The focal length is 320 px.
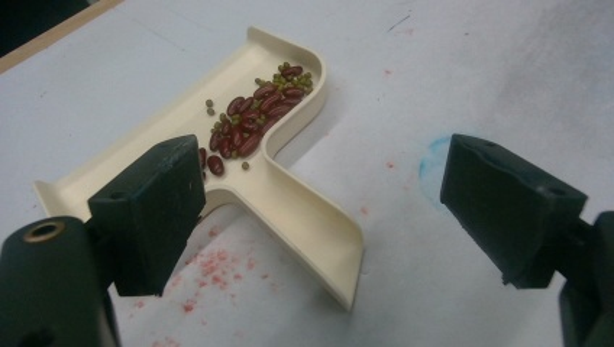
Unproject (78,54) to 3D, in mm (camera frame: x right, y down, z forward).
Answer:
(-216, -113, 294)

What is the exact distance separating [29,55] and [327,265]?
0.409m

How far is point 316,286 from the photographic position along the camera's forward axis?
0.138 meters

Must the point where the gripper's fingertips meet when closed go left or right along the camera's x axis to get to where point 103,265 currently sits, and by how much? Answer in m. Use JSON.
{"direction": "left", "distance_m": 0.046}

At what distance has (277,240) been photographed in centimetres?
14.8

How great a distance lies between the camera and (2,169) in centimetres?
22.2

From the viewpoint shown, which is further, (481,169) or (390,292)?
(390,292)

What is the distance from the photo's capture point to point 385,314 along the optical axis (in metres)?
0.127

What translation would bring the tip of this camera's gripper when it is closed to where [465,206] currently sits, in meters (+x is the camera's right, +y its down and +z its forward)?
(0.041, 0.014, -0.017)

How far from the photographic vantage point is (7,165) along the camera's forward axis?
8.81 inches

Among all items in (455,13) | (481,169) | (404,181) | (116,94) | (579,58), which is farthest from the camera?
(116,94)

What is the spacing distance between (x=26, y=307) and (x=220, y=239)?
0.112m

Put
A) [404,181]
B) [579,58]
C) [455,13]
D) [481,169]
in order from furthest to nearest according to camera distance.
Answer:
[455,13]
[579,58]
[404,181]
[481,169]

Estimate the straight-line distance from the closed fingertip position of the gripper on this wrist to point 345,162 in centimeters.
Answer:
6.4

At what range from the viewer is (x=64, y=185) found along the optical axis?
0.202 meters

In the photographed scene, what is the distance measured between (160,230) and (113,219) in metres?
0.011

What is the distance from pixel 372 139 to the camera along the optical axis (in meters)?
0.175

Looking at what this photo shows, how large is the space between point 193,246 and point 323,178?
76 millimetres

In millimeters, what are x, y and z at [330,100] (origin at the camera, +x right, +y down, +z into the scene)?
(15, -46, 198)

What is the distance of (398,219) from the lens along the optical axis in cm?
14.7

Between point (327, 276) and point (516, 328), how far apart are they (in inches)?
2.87

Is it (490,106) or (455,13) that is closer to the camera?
(490,106)

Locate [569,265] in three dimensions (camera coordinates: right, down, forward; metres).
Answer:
(0.055, 0.019, 0.065)

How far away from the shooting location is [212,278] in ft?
0.489

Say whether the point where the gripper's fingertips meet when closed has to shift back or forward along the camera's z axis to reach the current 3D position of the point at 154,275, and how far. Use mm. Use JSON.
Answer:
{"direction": "back", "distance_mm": 37}

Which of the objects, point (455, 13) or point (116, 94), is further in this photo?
point (116, 94)

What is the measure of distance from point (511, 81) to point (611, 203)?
0.080 m
